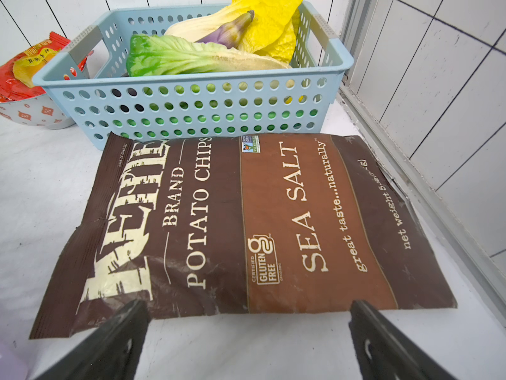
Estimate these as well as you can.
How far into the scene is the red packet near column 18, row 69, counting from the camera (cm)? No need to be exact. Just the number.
26
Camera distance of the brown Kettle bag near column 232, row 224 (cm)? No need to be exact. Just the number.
16
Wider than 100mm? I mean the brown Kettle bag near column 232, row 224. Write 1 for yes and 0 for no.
1
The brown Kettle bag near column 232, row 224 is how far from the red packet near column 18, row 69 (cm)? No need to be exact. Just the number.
32
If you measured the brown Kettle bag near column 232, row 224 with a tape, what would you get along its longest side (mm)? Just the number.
295
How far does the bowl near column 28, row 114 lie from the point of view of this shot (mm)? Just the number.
235
